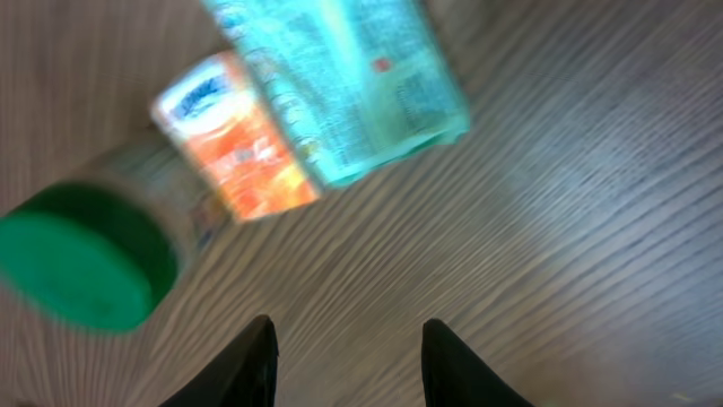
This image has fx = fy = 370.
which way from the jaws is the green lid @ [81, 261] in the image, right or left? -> left
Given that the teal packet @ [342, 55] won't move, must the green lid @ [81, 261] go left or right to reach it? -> right
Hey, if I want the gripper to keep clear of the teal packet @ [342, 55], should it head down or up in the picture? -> down
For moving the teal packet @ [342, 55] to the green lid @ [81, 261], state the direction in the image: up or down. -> down
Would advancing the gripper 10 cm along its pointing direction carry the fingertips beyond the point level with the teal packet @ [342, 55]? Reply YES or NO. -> YES
